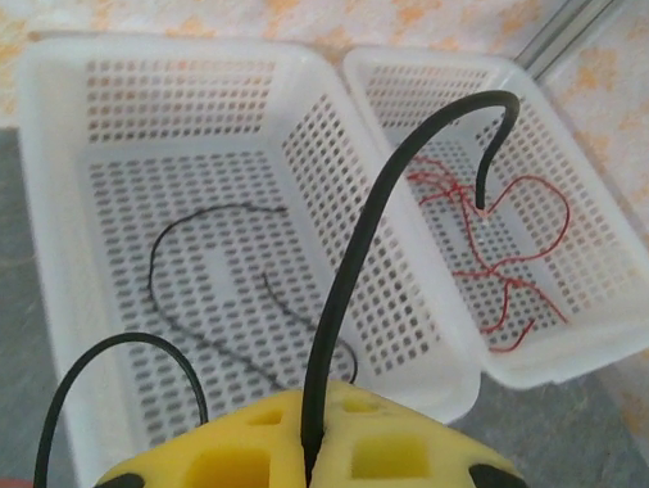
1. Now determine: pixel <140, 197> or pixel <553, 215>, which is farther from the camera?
Pixel <553, 215> is the more distant one.
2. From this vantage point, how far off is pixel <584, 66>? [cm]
Roughly 57.8 centimeters.
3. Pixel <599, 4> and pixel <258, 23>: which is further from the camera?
That's pixel <599, 4>.
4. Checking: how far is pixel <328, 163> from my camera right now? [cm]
Around 46.5 centimeters.
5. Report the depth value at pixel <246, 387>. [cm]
Roughly 39.7 centimeters from the viewpoint.
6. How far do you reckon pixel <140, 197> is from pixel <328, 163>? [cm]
Looks like 17.2 centimeters.
